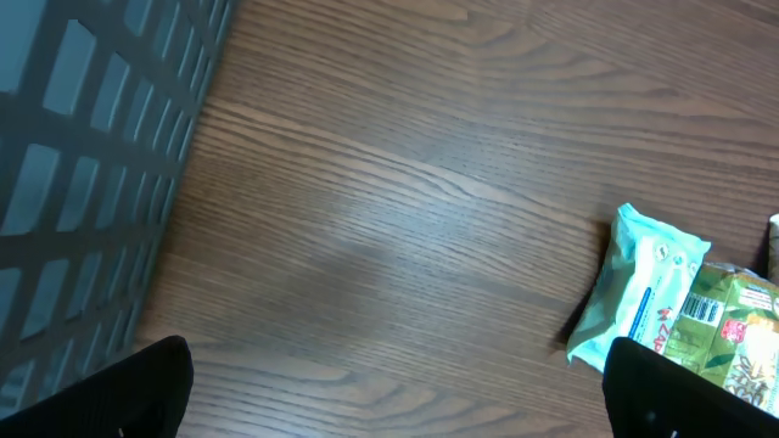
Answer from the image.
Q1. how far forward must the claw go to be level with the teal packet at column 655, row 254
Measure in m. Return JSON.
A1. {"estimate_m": 0.171}

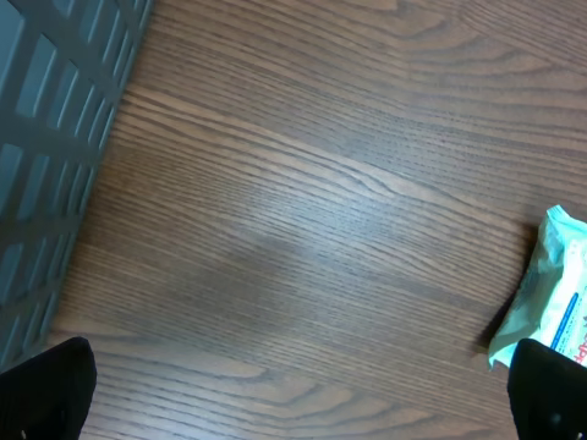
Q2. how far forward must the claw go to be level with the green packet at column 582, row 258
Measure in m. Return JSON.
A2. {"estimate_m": 0.164}

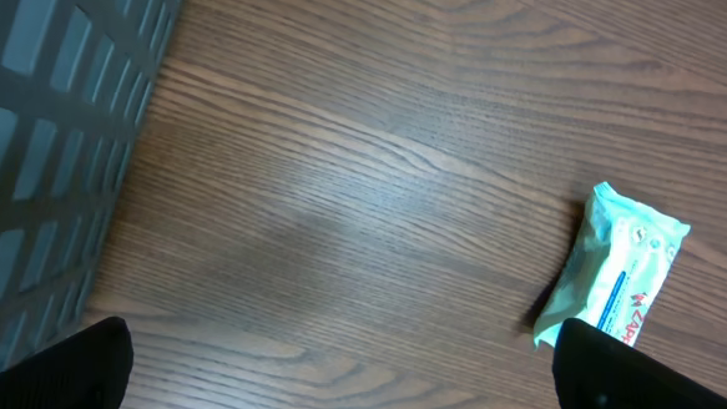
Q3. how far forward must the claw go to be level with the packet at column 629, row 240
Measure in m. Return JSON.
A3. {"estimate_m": 0.163}

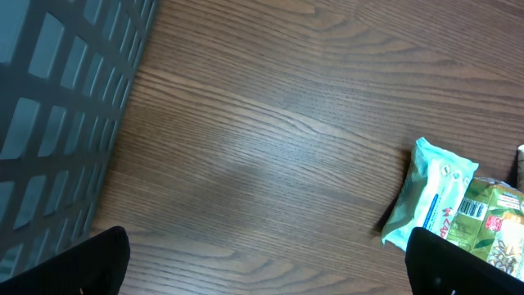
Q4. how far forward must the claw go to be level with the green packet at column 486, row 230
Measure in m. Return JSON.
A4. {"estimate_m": 0.152}

